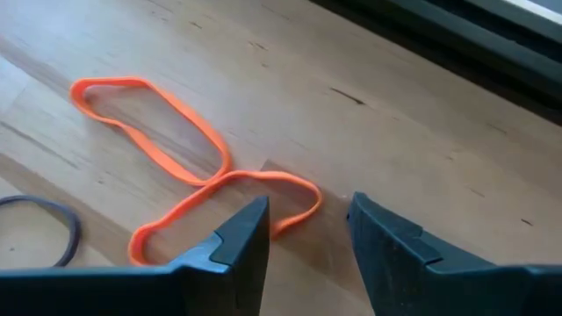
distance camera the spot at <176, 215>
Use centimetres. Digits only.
11
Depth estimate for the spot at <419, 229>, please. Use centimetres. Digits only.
8
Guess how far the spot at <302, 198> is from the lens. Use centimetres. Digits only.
11
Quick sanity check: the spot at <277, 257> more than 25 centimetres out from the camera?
Nope
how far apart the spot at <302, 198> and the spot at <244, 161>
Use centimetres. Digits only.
3
